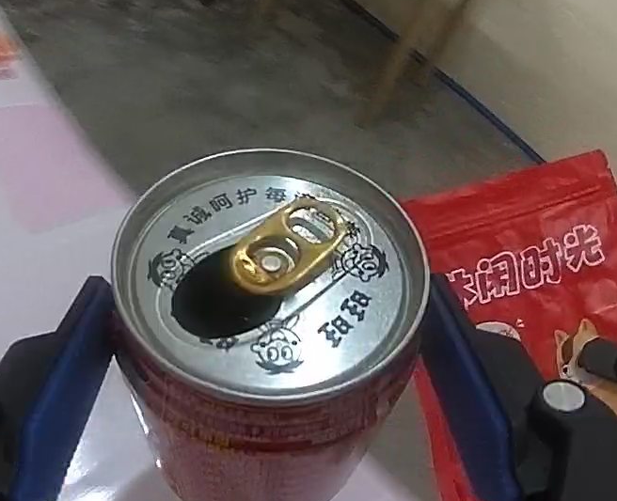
(1) Which is the more faraway one, pixel (369, 495) or pixel (2, 398)? Reply in plain English.
Solution: My answer is pixel (369, 495).
(2) What distance is pixel (23, 237) from the camera at? (in cm) Reply in plain English.
Solution: 26 cm.
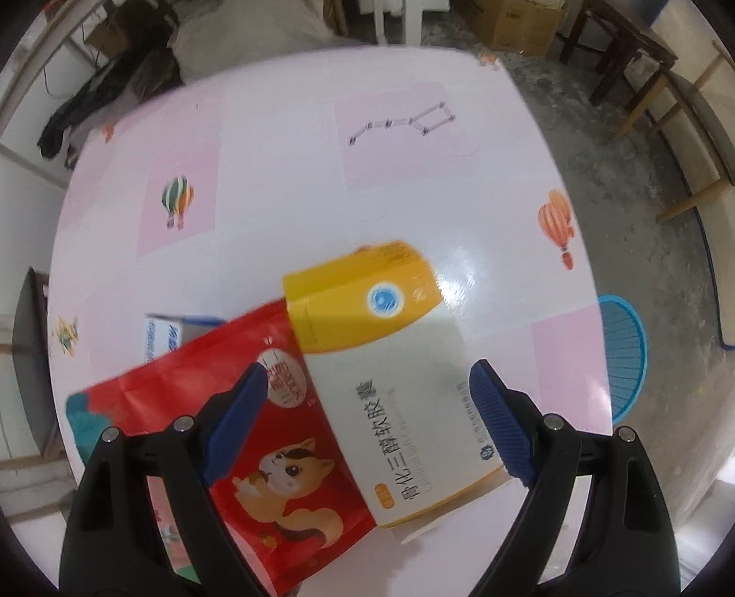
(3) Which is the more faraway one, pixel (531, 442) or pixel (276, 134)? Reply in plain English.
Solution: My answer is pixel (276, 134).
(4) What distance is pixel (481, 252) from the camera at? (in cm) Reply in plain English.
Solution: 16 cm.
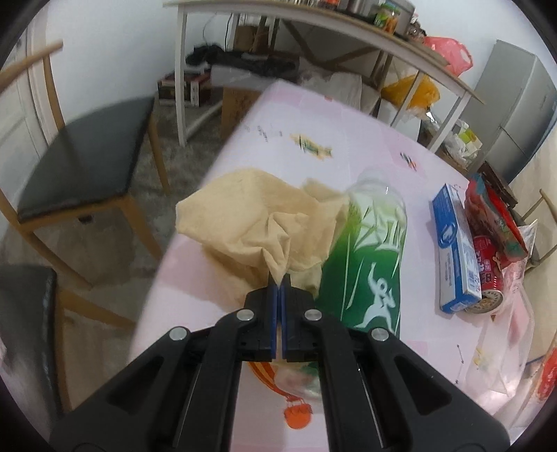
(5) Which is the more faraway one, pixel (103, 235) or pixel (194, 74)? Reply in plain English.
Solution: My answer is pixel (194, 74).
(6) What distance is pixel (456, 275) from the camera at? (in cm) Reply in plain English.
Solution: 17 cm.
